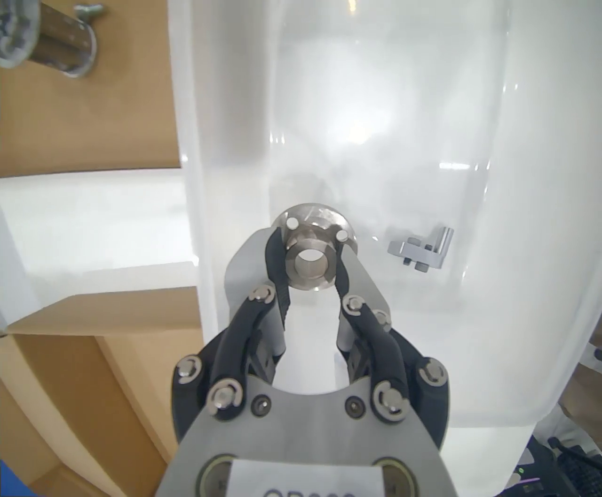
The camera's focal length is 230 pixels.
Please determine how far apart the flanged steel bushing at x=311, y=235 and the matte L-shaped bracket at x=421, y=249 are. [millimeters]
They're about 98 millimeters apart.
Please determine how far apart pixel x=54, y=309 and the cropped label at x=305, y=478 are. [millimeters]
They're about 287 millimeters apart.
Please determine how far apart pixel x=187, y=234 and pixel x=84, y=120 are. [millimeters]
They're about 129 millimeters apart.
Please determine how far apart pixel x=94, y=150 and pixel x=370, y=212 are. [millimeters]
They're about 245 millimeters apart.
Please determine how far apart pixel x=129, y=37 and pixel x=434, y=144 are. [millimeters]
They're about 245 millimeters apart.
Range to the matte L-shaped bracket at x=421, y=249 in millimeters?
The camera is 173 millimeters from the matte L-shaped bracket at x=421, y=249.
